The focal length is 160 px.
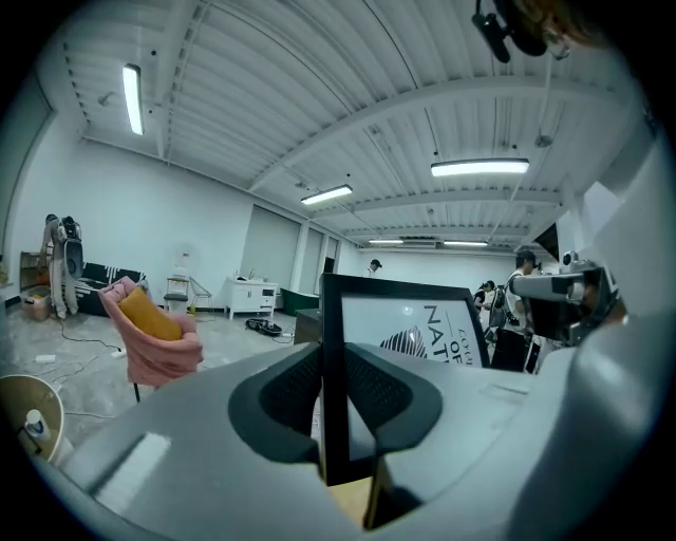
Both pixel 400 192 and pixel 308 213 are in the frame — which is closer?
pixel 400 192

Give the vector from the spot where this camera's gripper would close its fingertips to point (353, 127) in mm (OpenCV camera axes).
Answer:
(185, -1543, 1220)

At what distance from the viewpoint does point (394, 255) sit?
17.172 ft

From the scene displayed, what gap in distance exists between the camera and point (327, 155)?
6.854 ft

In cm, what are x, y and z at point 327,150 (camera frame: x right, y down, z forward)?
(-9.8, -171.5, 197.4)

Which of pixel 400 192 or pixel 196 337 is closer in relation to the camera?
pixel 196 337

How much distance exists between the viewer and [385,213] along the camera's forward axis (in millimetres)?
3806

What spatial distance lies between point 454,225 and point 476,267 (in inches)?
63.11

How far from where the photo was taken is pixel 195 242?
2.465 m

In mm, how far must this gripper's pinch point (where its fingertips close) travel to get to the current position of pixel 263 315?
3811

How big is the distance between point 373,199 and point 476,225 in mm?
2786

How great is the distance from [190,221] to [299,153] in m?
2.388

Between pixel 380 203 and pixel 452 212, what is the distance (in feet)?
5.505

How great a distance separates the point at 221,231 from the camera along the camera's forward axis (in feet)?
9.285

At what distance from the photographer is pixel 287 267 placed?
171.86 inches

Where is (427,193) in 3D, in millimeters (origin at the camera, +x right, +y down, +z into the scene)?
(1709, -1411, 2549)

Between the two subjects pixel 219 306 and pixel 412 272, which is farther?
pixel 412 272

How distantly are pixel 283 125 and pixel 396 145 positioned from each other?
1.455 meters

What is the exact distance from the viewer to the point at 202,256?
257.9 cm

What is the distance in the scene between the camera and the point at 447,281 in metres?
4.339

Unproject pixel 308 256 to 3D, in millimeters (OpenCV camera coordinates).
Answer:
(-809, -433, 4934)

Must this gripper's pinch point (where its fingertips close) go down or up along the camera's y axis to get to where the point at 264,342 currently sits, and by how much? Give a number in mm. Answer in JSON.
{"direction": "down", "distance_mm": 1041}

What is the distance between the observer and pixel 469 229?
3.325m

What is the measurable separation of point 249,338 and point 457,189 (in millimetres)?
4206

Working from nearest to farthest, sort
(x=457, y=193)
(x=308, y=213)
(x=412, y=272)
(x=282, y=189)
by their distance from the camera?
1. (x=457, y=193)
2. (x=282, y=189)
3. (x=308, y=213)
4. (x=412, y=272)

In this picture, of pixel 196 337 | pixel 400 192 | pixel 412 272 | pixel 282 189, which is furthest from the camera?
pixel 412 272

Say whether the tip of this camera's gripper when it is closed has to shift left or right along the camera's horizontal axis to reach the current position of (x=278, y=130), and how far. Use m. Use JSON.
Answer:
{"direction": "left", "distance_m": 0.746}
